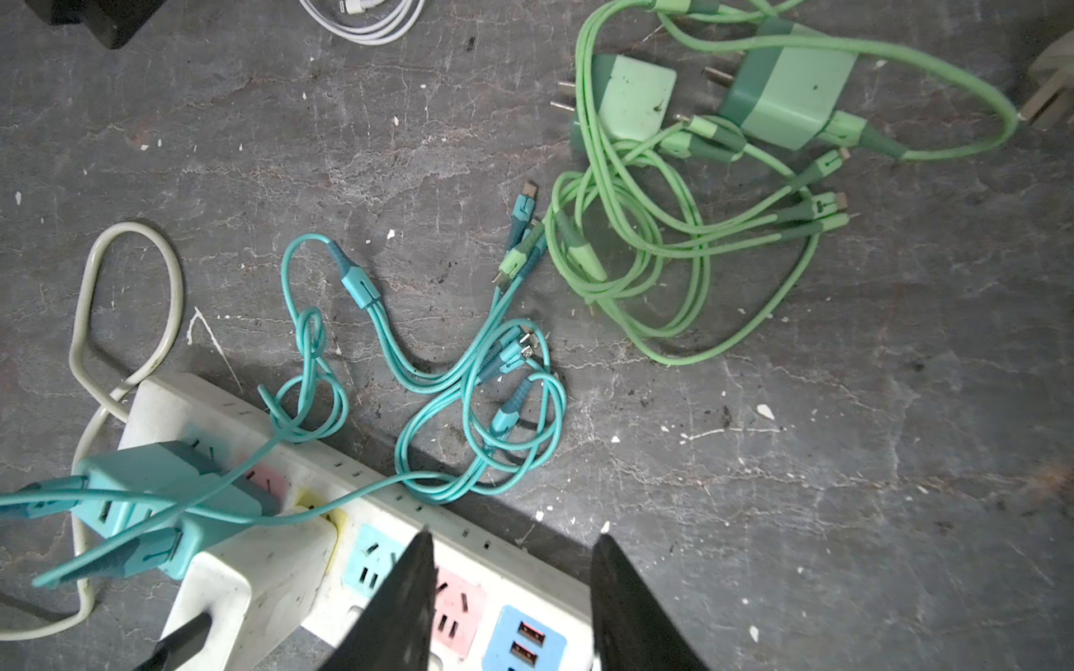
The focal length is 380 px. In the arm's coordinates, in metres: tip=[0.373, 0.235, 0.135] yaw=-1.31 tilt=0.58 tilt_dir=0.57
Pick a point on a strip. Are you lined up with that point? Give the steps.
Strip: pixel (390, 508)
Spot straight below the gripper: (551, 452)
Gap right in the image ~ -0.084 m
Gap up in the image ~ -0.027 m
Image right, in the arm's axes = (cos(yaw), sin(yaw)) = (cos(-1.31), sin(-1.31)) = (0.258, -0.966)
Image up, in the arm's axes = (-sin(yaw), cos(yaw)) = (0.966, 0.258)
Move = gap right * image right + gap up * image up = -0.084 * (0.258, -0.966) + (-0.027) * (0.966, 0.258) = (-0.048, 0.074) m
New position = tip + move = (0.373, 0.235) + (-0.048, 0.074) = (0.325, 0.309) m
Distance to move = sqrt((-0.048)**2 + 0.074**2) = 0.088 m
Lined up (within 0.02 m)? 0.088 >= 0.02, so no
